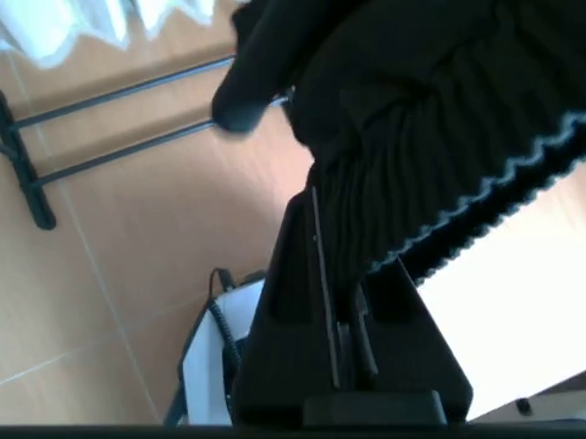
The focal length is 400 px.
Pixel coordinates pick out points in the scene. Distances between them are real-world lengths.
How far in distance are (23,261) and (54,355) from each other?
254 mm

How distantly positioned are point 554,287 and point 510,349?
268 millimetres

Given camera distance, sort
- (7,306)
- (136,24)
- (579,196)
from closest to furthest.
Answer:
(7,306) < (136,24) < (579,196)

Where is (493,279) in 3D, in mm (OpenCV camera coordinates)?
(650, 195, 1275)

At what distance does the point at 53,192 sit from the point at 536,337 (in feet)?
4.977

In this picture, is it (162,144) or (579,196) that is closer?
(162,144)

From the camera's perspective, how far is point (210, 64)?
1166 mm

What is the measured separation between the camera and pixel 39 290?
1.026 metres

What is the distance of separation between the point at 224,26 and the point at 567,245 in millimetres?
1339

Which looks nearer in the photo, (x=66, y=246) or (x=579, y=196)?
(x=66, y=246)

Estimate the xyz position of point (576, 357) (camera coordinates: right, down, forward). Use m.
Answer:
(0.940, 0.459, 1.295)

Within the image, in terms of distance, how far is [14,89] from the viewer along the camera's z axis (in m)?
1.073

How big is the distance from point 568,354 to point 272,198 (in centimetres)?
109.8

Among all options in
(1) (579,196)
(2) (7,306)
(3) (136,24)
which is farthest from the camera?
(1) (579,196)

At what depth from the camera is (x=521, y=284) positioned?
1292 millimetres

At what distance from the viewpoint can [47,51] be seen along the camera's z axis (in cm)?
106.1

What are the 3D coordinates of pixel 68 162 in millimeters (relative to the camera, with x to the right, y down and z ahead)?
(-601, -153, 1074)

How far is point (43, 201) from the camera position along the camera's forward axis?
1.037 metres

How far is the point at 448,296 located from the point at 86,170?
1.123m

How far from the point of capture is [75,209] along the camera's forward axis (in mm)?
1067

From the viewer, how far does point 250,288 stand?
2.893 ft

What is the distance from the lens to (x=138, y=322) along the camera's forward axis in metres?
1.061

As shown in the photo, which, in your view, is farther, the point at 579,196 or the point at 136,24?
the point at 579,196
